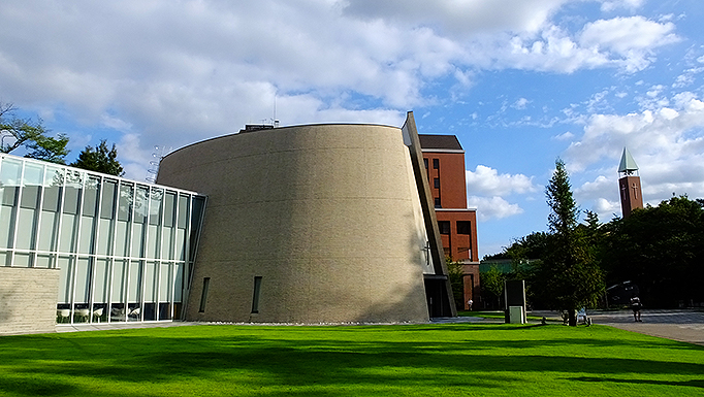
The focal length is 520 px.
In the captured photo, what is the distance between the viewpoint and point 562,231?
91.0ft

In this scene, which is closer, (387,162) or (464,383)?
(464,383)

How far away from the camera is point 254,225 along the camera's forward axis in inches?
1214

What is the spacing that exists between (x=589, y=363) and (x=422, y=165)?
23.3 m

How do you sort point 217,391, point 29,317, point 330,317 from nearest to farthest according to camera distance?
point 217,391 → point 29,317 → point 330,317

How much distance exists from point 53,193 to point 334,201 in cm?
1435

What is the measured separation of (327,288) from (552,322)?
1304 centimetres

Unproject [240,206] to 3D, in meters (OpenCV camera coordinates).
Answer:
(-6.82, 0.50, 31.80)

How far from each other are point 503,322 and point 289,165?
1539 centimetres

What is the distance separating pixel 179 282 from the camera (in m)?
31.7

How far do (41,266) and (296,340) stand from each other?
14.8 meters

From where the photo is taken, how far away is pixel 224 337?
1841cm

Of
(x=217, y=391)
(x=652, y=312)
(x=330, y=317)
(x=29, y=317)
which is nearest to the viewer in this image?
(x=217, y=391)

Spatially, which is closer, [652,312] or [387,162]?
[387,162]

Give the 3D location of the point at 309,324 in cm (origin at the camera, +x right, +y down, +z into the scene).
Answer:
(-228, 669, 2775)

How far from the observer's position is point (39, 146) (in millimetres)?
45594

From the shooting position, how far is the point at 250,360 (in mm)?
11984

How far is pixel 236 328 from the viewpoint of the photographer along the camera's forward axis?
944 inches

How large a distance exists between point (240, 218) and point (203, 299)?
531 cm

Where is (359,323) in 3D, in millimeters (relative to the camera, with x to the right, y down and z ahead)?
(414, 6676, 27906)

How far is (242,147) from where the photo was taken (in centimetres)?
3341

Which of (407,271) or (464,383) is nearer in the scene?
(464,383)

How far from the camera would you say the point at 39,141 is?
4528 centimetres
